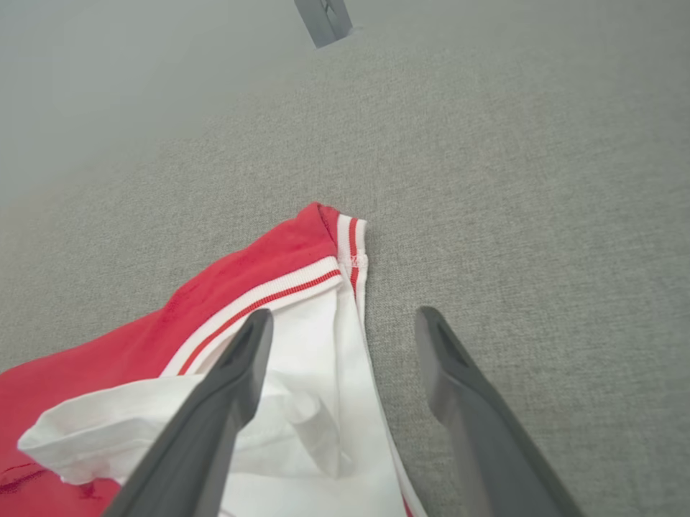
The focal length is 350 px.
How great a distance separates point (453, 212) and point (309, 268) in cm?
7.0

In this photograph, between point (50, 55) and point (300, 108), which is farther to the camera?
point (50, 55)

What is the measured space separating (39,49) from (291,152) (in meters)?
0.64

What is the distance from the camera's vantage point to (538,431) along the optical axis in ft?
0.37

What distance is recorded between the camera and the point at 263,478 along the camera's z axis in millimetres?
130

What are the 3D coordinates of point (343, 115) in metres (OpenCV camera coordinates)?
(-0.001, -0.092, 0.237)

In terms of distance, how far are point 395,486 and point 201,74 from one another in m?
0.69

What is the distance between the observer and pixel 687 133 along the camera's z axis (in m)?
0.14

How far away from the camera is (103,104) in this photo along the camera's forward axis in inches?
25.96

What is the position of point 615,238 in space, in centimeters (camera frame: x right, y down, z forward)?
(10.2, -0.7, 13.4)

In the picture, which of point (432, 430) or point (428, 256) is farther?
point (428, 256)

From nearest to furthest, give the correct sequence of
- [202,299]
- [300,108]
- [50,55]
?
[202,299] < [300,108] < [50,55]

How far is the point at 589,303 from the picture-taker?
0.12 meters

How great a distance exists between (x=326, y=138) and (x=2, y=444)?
267 millimetres

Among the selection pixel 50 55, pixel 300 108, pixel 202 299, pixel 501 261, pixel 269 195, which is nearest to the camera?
pixel 501 261

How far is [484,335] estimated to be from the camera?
0.434 ft

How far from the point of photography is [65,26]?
554 millimetres

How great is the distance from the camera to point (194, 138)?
31.0 cm

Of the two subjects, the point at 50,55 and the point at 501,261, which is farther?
the point at 50,55

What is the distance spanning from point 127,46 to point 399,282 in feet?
2.18

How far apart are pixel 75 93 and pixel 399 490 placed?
2.681ft

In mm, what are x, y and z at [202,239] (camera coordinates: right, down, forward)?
(-89, -12, 222)

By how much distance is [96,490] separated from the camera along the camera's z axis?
15.2 cm
